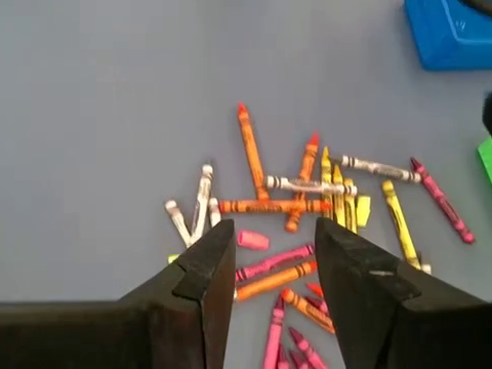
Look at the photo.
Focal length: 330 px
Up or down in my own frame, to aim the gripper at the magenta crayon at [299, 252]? The gripper should go down.
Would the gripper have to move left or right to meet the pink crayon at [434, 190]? Pretty sure it's right.
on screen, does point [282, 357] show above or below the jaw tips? Point [282, 357] appears below the jaw tips in the picture.
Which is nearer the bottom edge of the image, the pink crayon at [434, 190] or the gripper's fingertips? The gripper's fingertips are closer to the bottom edge than the pink crayon at [434, 190].
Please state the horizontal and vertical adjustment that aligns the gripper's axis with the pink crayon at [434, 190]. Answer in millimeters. It's 165 millimeters to the right and 57 millimeters down in the gripper's frame.
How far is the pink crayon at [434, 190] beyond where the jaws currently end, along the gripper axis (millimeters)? Approx. 187 millimeters.
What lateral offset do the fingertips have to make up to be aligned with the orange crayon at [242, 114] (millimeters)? Around 11 millimeters to the left.
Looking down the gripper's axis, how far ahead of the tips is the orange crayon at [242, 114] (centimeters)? Close to 20.1 centimeters.
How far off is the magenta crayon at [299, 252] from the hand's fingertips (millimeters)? 168 millimeters in a straight line.
